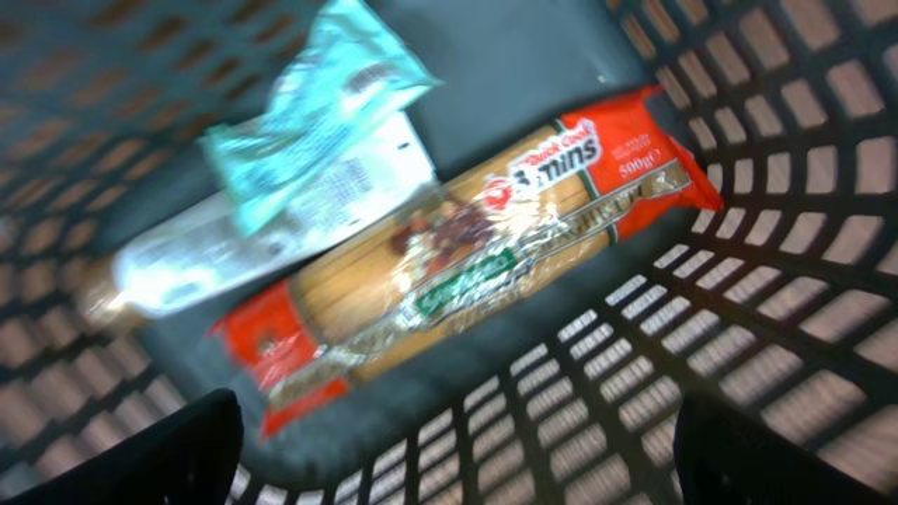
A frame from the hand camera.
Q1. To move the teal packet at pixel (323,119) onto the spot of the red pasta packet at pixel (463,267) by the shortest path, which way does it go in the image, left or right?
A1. Right.

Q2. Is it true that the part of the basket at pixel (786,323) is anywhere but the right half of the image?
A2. No.

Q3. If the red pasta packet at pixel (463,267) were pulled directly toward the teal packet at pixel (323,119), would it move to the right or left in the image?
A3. Left.

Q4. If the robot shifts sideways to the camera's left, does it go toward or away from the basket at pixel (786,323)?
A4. Away from.

